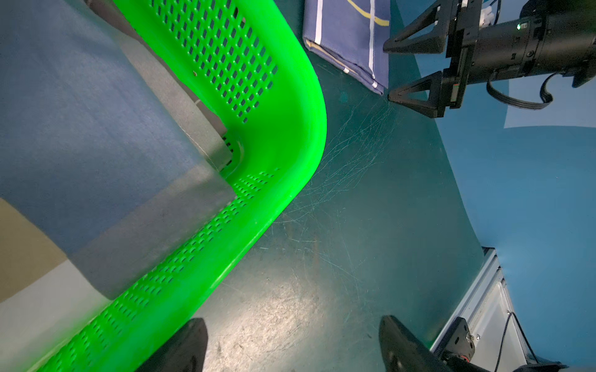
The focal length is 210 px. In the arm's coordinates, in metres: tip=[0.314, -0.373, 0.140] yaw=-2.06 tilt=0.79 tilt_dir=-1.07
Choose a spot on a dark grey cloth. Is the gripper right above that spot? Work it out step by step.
Dark grey cloth: at (344, 34)
Going straight down, the gripper lands at: (233, 265)
Offset right in the picture ≈ 0.136 m
Offset up in the picture ≈ 0.285 m
Picture right, in the arm's axes = (cos(yaw), sin(yaw)) = (cos(-2.06), sin(-2.06)) = (-0.470, -0.883)
Picture up, in the arm's axes = (-sin(yaw), cos(yaw)) = (0.883, -0.470)
Move = offset right × picture right + offset up × picture up = 0.136 × (-0.470, -0.883) + 0.285 × (0.883, -0.470) = (0.188, -0.254) m
New position = tip + move = (0.314, -0.373) + (0.188, -0.254) = (0.502, -0.627) m
Length of the move = √(0.188² + (-0.254)²) = 0.316 m
Lined up (within 0.02 m)? 0.316 ≥ 0.02, so no
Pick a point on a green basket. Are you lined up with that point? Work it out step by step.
Green basket: at (228, 45)
Going straight down, the gripper lands at: (233, 265)
Offset right in the picture ≈ -0.026 m
Offset up in the picture ≈ 0.163 m
Picture right, in the arm's axes = (cos(yaw), sin(yaw)) = (cos(-2.06), sin(-2.06)) = (-0.470, -0.883)
Picture up, in the arm's axes = (-sin(yaw), cos(yaw)) = (0.883, -0.470)
Move = offset right × picture right + offset up × picture up = -0.026 × (-0.470, -0.883) + 0.163 × (0.883, -0.470) = (0.156, -0.054) m
New position = tip + move = (0.314, -0.373) + (0.156, -0.054) = (0.470, -0.427) m
Length of the move = √(0.156² + (-0.054)²) = 0.165 m
Lined up (within 0.02 m)? 0.165 ≥ 0.02, so no
